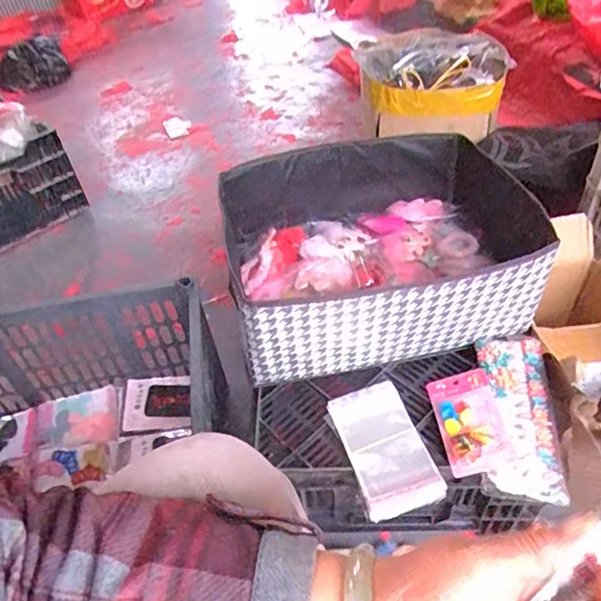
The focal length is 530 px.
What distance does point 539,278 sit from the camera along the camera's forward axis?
675mm

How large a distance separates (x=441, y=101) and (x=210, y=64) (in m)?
1.18

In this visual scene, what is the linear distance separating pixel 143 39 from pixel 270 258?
1.72m

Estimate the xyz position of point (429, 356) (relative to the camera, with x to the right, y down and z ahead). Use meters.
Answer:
(0.187, 0.081, 0.770)

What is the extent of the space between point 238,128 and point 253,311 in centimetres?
118.3

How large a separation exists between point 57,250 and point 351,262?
0.90 meters

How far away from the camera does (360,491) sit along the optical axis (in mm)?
656

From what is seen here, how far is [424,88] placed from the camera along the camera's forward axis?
1.25 meters

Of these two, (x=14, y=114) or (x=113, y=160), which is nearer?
(x=14, y=114)

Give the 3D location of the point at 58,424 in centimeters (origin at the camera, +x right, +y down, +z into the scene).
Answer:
(-42.2, 21.7, 92.4)

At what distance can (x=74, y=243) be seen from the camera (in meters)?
1.39

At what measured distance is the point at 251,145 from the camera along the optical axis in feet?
5.36

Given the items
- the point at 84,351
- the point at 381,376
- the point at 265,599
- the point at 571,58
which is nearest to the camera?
the point at 265,599

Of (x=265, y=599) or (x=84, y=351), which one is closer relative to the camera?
(x=265, y=599)

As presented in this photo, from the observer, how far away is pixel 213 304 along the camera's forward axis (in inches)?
46.25

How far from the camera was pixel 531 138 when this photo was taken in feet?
4.00

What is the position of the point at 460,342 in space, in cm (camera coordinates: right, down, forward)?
(22.9, 6.0, 75.9)

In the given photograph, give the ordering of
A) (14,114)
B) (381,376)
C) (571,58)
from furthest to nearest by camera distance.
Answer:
(571,58) > (14,114) > (381,376)

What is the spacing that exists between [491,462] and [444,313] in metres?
0.19

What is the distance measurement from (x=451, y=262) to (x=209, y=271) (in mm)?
592

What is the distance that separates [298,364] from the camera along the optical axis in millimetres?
717

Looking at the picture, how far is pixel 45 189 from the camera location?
1371mm
